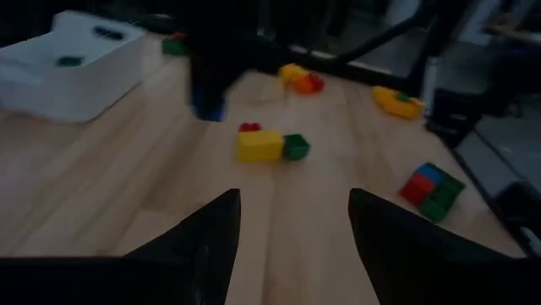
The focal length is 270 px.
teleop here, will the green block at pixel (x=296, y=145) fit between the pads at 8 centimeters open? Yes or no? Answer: Yes
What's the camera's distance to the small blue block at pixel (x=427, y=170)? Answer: 40.2 centimeters
